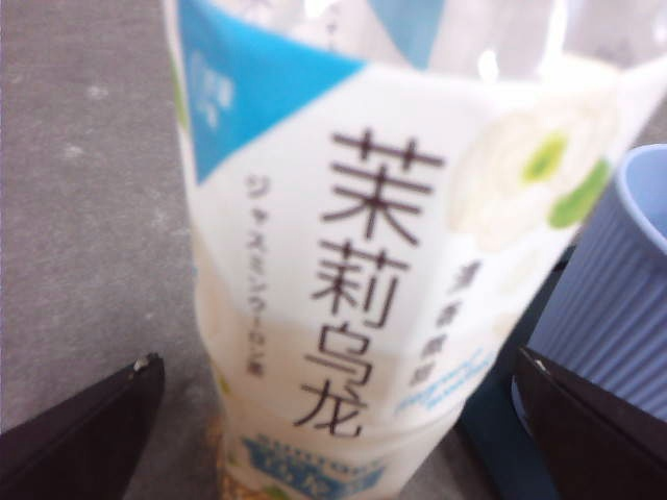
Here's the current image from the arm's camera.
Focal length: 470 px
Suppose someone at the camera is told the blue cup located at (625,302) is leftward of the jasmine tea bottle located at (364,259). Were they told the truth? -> No
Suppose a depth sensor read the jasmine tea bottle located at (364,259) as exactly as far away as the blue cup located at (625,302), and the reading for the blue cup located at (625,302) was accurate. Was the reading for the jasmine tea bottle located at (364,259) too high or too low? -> Too high
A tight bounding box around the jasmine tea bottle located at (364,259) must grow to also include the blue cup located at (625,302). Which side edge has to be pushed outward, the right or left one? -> Right
